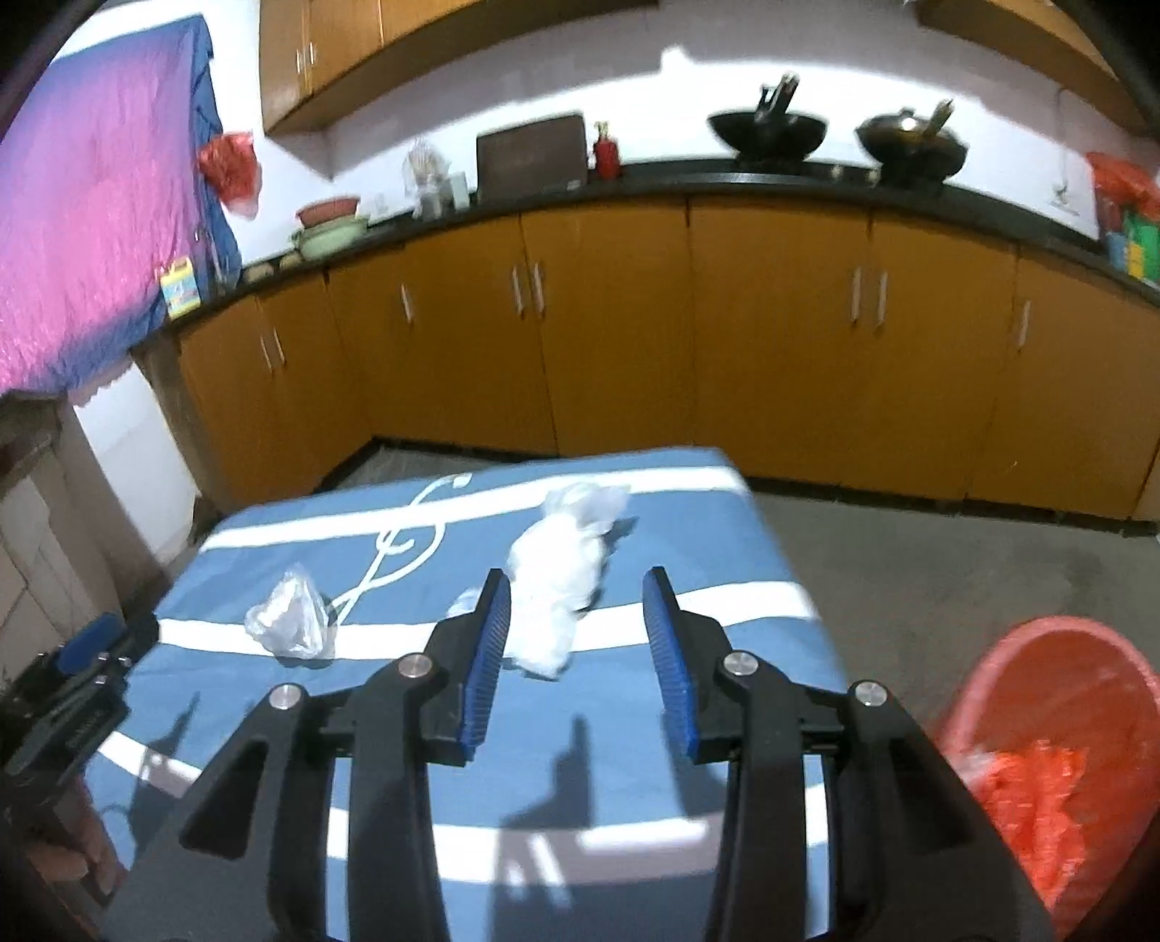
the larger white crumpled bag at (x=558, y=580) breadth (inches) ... 2.3
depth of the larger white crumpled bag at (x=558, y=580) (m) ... 0.245
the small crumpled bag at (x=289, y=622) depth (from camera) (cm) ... 22.5
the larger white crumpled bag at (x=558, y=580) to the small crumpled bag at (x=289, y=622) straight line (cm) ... 17.4
